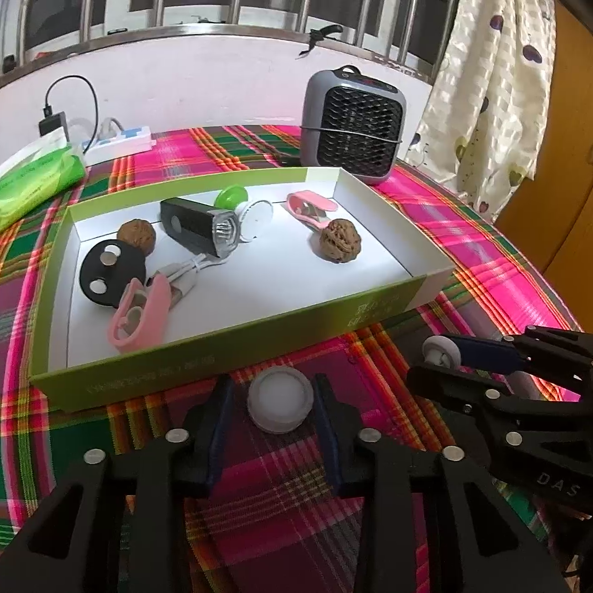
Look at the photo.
The width across the round white cap works out to 2.9 cm.
The range from the camera to the grey fan heater is 23.8 cm.
In this photo, of the round white cap and the power strip, the one closer to the camera is the round white cap.
